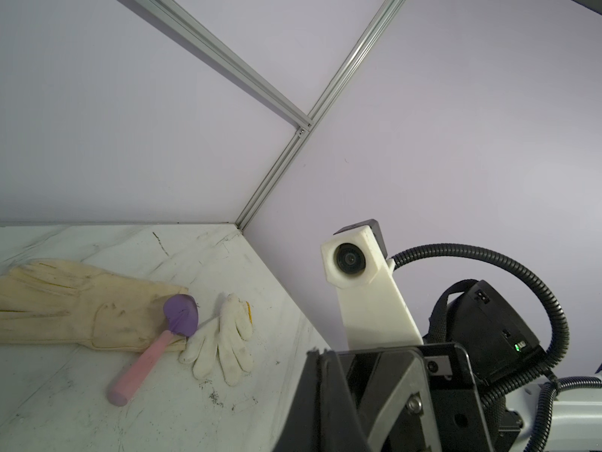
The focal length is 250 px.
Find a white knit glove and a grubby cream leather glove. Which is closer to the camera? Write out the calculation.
White knit glove: pixel (224, 344), depth ≈ 47.8 cm
Grubby cream leather glove: pixel (67, 305), depth ≈ 35.7 cm
Compare the depths: 35.7 < 47.8
Answer: grubby cream leather glove
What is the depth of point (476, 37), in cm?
63.1
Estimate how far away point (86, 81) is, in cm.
36.2
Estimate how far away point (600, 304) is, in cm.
55.7
